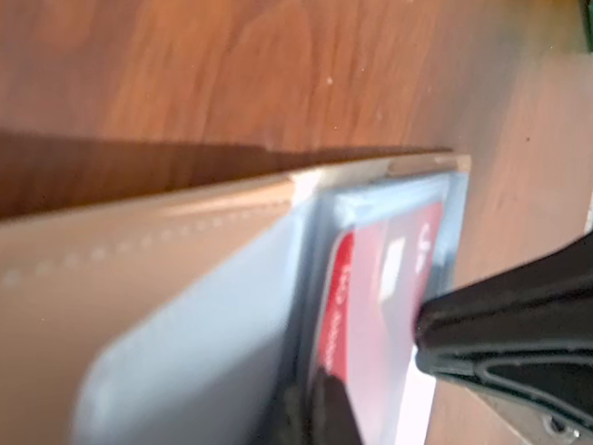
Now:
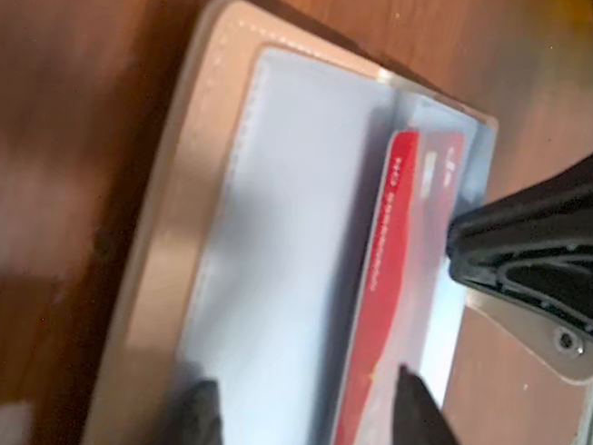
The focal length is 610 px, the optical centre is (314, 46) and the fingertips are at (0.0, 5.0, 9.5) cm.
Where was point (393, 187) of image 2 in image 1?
[339, 305]
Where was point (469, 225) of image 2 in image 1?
[442, 315]
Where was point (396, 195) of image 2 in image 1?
[343, 314]
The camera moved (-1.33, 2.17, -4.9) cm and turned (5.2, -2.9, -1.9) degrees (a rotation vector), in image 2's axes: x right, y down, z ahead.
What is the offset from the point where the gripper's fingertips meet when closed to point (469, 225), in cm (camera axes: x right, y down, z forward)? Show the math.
Same point in image 1: (442, 315)
Lens distortion: small
Without the rotation = (442, 315) rotated by (-5.2, 2.9, 1.9) degrees = (471, 393)
Shift in y = 393 - 225 = 168 px
Pixels from centre = 393 - 46 = 347 px
Depth = (focal length × move down - pixels from centre × move ahead) / shift = (610 × 2.17 - 347 × (-4.9)) / 168 = (1323.7 - (-1700.3)) / 168 = 3024 / 168 = 18.0 cm
Right of the camera ≈ 4.6 cm
Down from the camera ≈ 4.9 cm
Offset = (right, down, depth) - fingertips = (4.6, 4.9, 18.0) - (0.0, 5.0, 9.5) = (4.6, -0.1, 8.5) cm
Would the fingertips close on that exact spot? no
